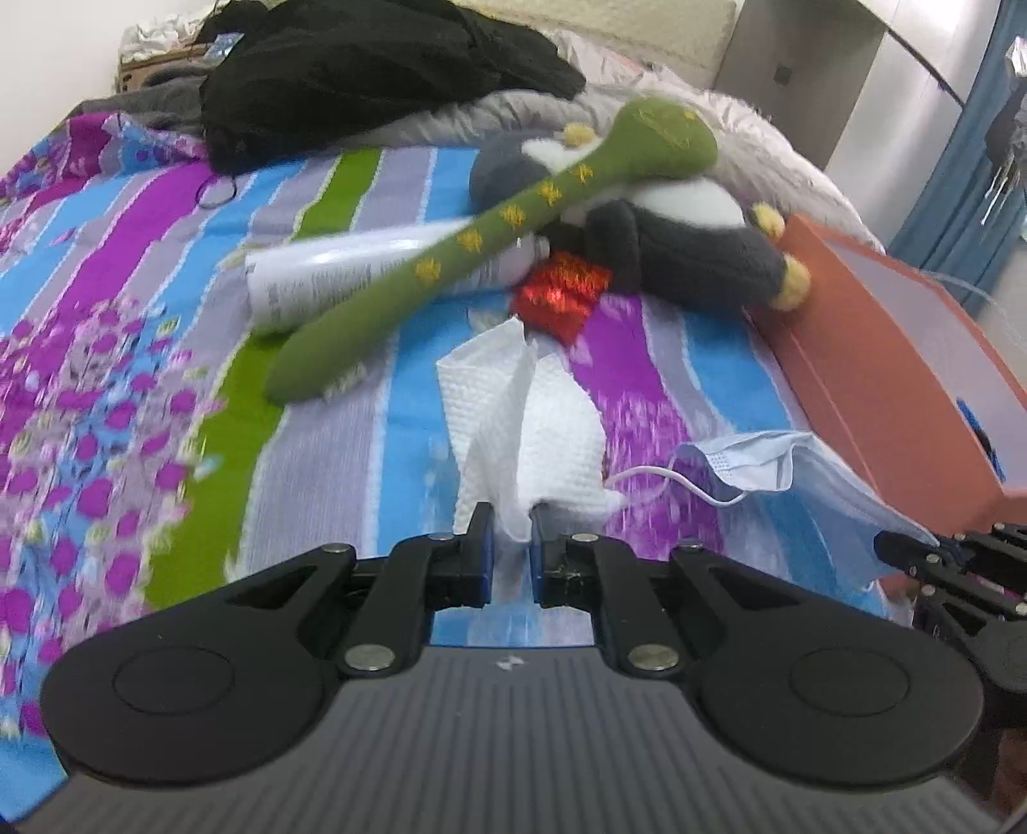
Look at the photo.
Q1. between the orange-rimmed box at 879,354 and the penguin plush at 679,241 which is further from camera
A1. The penguin plush

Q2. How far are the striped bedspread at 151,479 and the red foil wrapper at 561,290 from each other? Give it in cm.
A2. 31.2 centimeters

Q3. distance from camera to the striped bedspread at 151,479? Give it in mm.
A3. 193 millimeters

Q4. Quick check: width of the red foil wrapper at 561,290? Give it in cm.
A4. 5.7 centimeters

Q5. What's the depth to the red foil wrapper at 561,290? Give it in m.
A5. 0.371 meters

